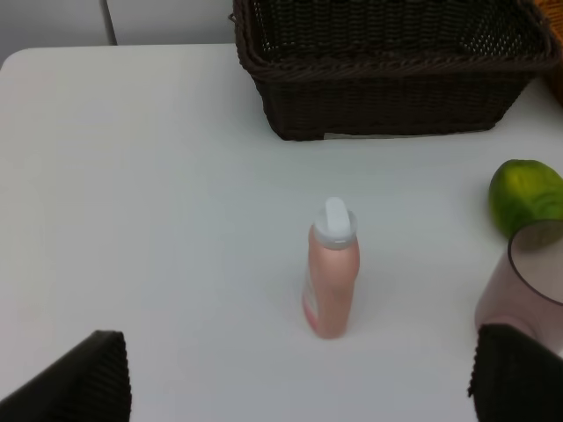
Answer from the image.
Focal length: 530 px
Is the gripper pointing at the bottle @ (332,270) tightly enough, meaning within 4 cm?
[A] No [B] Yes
A

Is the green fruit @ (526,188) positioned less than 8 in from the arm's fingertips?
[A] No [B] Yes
A

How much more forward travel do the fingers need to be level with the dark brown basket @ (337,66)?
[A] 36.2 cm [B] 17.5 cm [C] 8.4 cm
A

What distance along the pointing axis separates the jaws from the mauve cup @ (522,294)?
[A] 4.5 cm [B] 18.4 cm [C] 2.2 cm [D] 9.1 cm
B

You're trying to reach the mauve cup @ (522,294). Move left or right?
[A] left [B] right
B

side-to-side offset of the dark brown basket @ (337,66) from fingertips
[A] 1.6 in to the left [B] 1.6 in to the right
B

